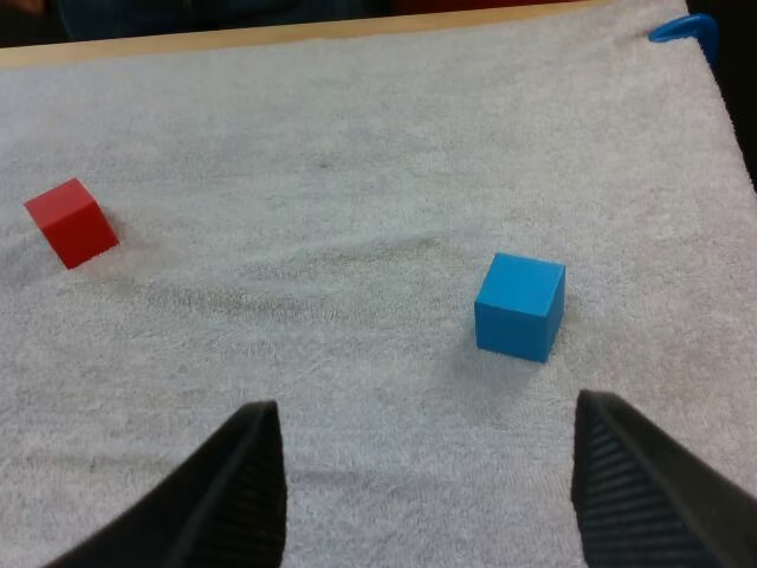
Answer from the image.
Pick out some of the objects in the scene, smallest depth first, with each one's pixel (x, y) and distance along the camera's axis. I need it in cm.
- blue cube: [518, 307]; 38.0 cm
- red cube: [71, 220]; 49.3 cm
- blue plastic clamp: [703, 27]; 61.3 cm

